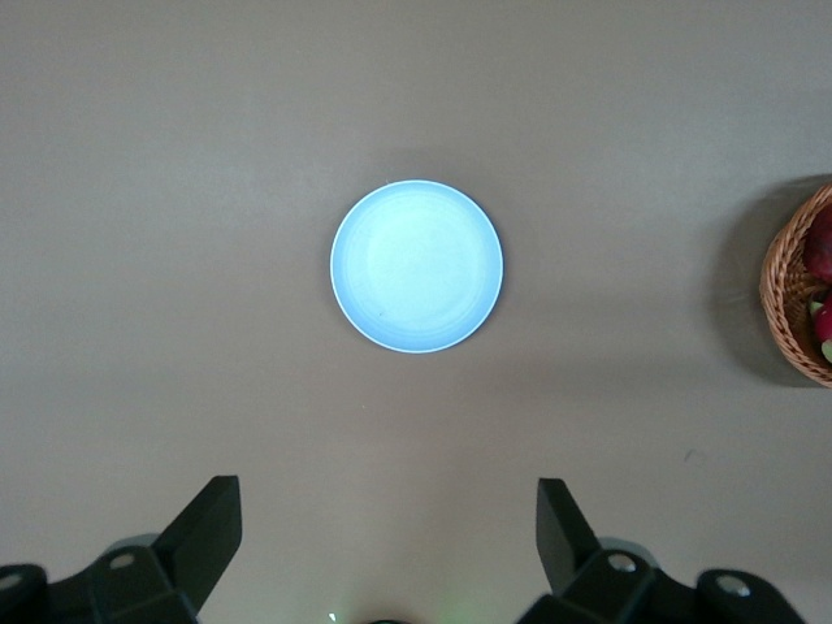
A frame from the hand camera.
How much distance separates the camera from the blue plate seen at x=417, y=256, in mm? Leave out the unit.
597
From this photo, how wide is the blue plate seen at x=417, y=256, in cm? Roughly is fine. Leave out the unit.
20
